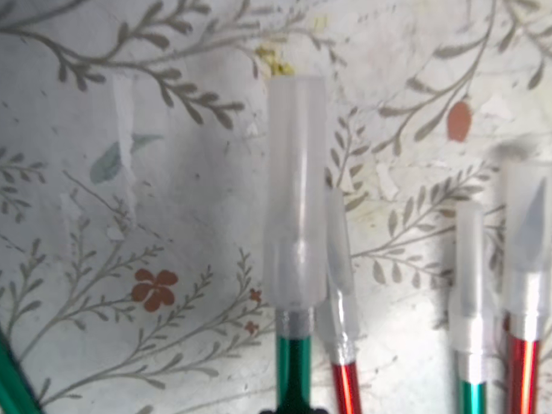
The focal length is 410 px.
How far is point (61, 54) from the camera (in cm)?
11.4
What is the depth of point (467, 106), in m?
0.116
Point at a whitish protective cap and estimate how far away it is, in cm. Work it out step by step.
Pixel: (528, 176)
Edge pixels: (528, 340), (531, 161)
Size in pixels = sqrt((531 - 528)**2 + (340 - 161)**2) = 179 px
Physical size ~ 5.1 cm
Distance = focal length * physical size / size in pixels = 410 * 5.1 / 179 = 11.7 cm
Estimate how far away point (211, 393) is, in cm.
13.0
